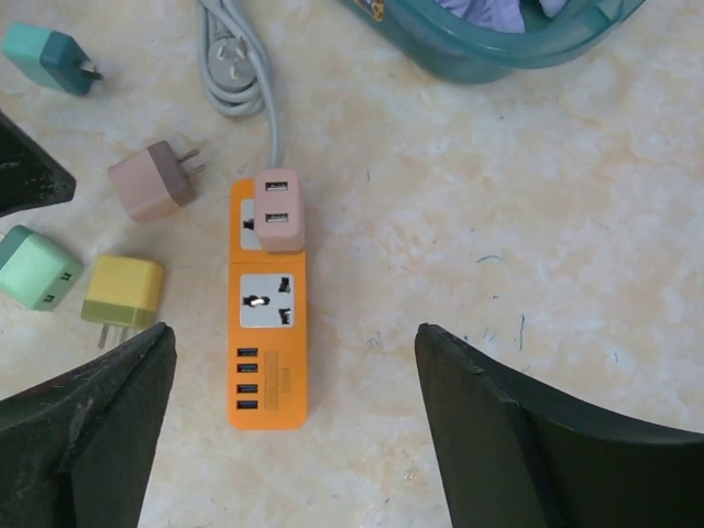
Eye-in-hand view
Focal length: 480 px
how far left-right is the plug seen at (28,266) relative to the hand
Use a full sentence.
I need to move sideways to line up with the plug seen at (28,266), and the move is 17.9 centimetres to the left.
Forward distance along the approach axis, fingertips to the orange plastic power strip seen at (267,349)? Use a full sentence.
To be level with the orange plastic power strip, the gripper must still advance 7.0 centimetres.
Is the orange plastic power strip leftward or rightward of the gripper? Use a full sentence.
Aligning the TCP with the orange plastic power strip requires a shift to the left.
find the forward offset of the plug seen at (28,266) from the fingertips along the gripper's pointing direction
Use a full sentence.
The axial distance from the jaws to the plug seen at (28,266) is 11.7 centimetres.
